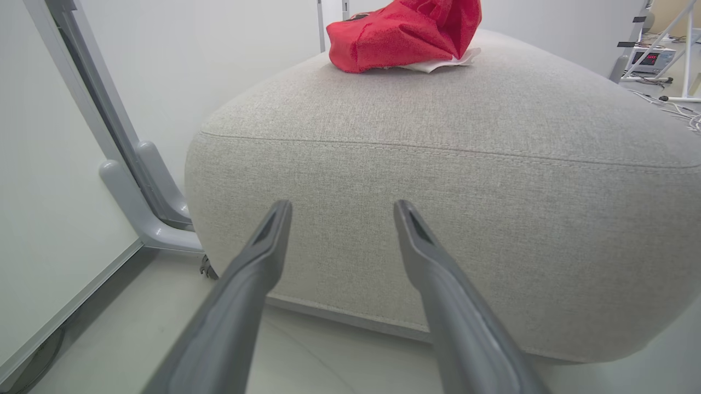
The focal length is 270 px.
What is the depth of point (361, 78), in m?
0.314
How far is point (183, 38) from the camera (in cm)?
56.4
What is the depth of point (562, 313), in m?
0.231
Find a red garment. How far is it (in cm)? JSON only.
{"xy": [405, 35], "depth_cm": 27.4}
